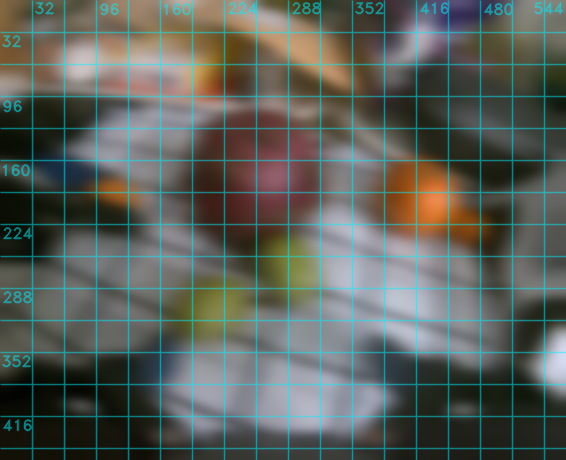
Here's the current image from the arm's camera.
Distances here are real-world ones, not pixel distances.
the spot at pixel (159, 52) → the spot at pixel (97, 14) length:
93 mm.
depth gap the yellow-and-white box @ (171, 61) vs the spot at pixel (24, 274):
128 mm.
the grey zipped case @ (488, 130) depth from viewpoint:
210 mm.
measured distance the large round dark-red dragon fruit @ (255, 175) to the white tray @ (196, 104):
160 mm.
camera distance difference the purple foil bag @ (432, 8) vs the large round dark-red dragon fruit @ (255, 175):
84 mm.
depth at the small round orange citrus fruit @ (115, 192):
170 mm.
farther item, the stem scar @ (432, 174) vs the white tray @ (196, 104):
The white tray.
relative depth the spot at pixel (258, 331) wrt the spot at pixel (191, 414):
31 mm.
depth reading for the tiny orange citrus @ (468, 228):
216 mm.
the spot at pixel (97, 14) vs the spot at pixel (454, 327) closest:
The spot at pixel (454, 327).
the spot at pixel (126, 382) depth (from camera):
70 mm.
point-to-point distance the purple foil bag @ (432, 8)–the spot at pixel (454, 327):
262 mm.
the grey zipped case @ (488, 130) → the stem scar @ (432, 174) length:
70 mm.
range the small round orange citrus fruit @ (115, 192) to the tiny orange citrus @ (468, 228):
222 mm.
